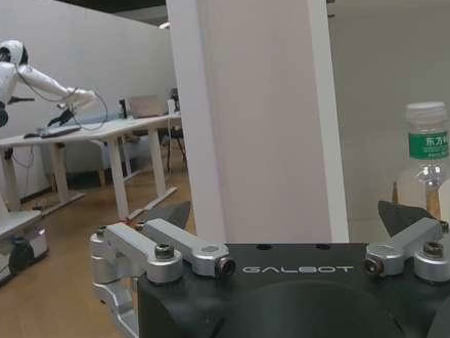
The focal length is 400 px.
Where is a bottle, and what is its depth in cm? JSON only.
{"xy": [430, 184], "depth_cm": 41.3}
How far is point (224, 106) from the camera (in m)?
0.69
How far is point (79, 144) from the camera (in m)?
4.24
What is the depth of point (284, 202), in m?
0.69
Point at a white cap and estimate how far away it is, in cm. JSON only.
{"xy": [420, 113], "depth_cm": 42.0}
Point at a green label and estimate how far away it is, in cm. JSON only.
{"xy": [424, 146], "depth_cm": 42.0}
